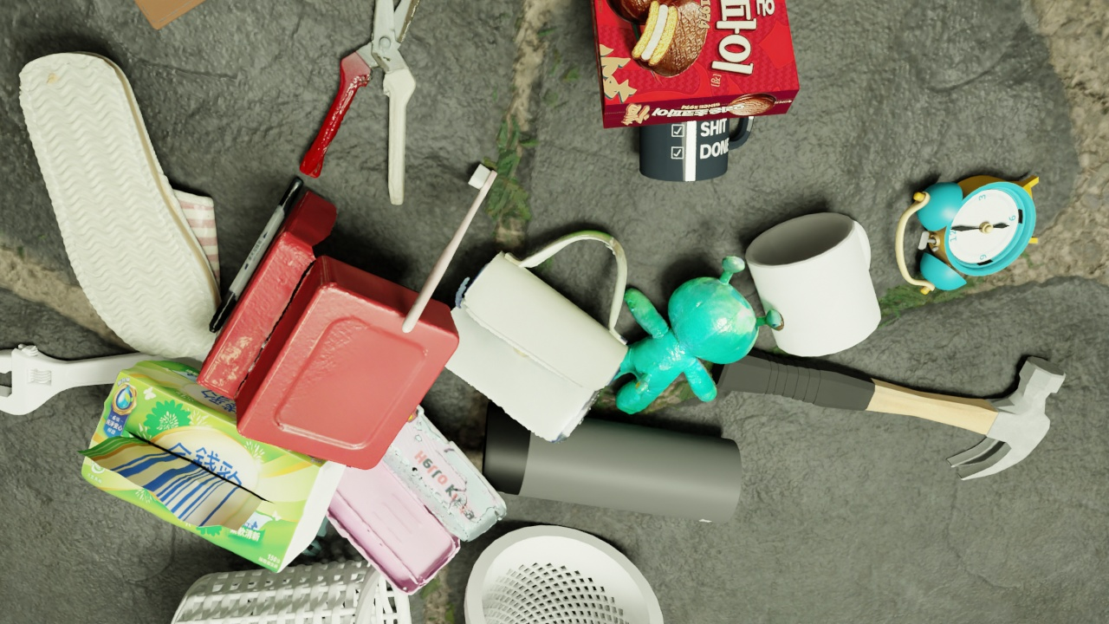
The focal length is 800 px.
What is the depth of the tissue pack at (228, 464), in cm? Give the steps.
Opposite edges: (102, 408), (325, 517)
True size across the line of sight ~ 20.2 cm
Size in the image = sqrt((325 - 102)**2 + (517 - 408)**2) = 248 px
Depth = focal length * true size / size in the image = 800 * 20.2 / 248 = 65.2 cm
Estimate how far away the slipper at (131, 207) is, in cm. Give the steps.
Opposite edges: (60, 52), (181, 357)
True size across the line of sight ~ 27.2 cm
Size in the image = sqrt((181 - 60)**2 + (357 - 52)**2) = 328 px
Depth = focal length * true size / size in the image = 800 * 27.2 / 328 = 66.3 cm
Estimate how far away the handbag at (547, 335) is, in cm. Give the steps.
Opposite edges: (555, 240), (554, 441)
True size across the line of sight ~ 17.3 cm
Size in the image = sqrt((555 - 554)**2 + (441 - 240)**2) = 201 px
Depth = focal length * true size / size in the image = 800 * 17.3 / 201 = 68.9 cm
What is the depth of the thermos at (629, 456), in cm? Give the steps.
Opposite edges: (483, 446), (741, 482)
True size across the line of sight ~ 24.9 cm
Size in the image = sqrt((741 - 483)**2 + (482 - 446)**2) = 260 px
Depth = focal length * true size / size in the image = 800 * 24.9 / 260 = 76.6 cm
